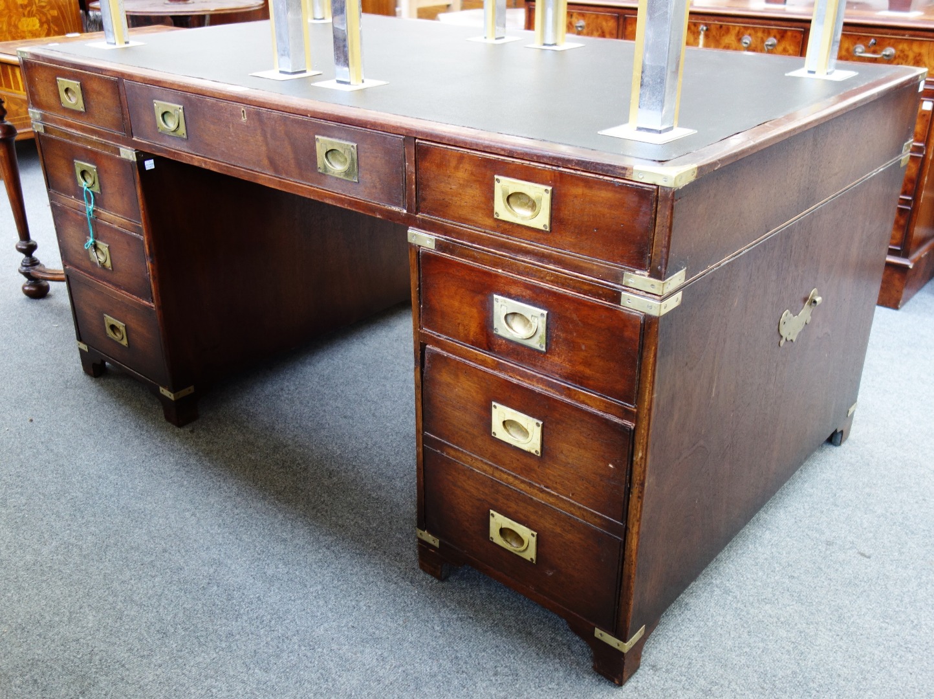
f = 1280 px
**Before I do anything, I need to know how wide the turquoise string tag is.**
0.02 metres

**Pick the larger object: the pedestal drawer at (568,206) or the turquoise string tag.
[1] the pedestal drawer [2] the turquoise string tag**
1

